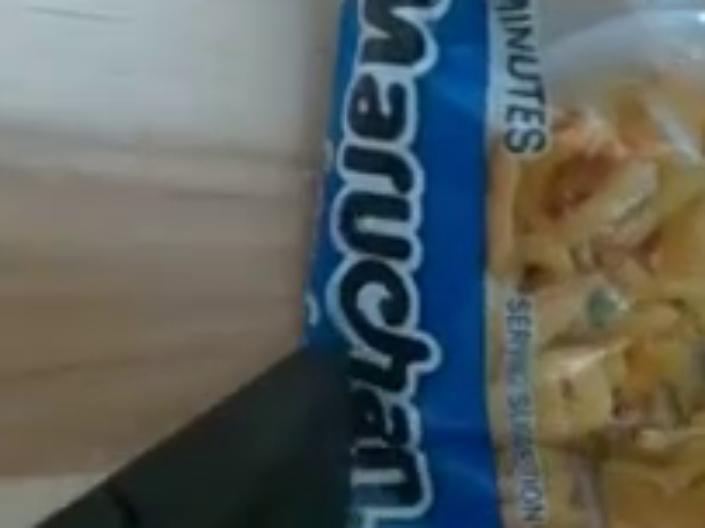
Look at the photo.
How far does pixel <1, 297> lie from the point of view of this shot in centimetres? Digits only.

10.7

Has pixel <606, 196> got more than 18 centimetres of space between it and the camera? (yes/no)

No.

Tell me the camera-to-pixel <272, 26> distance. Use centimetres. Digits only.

11.4

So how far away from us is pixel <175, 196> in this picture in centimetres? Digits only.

11.1

